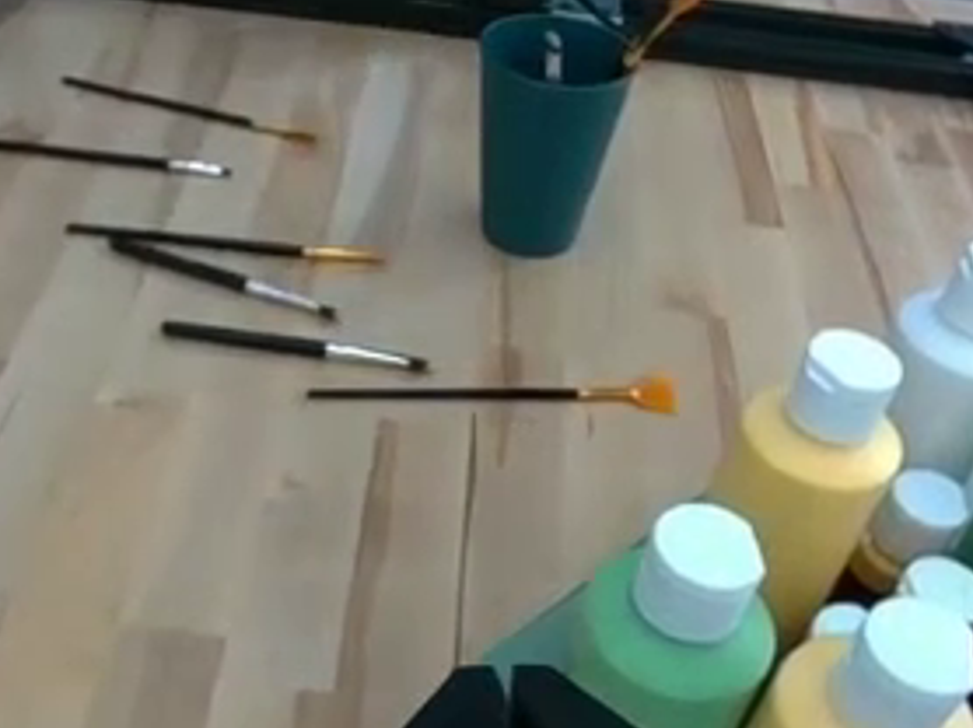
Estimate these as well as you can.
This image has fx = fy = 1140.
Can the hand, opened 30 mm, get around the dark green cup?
nope

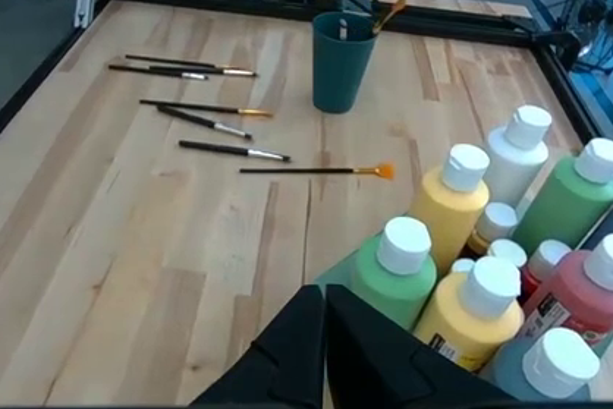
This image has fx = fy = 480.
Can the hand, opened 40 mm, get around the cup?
nope

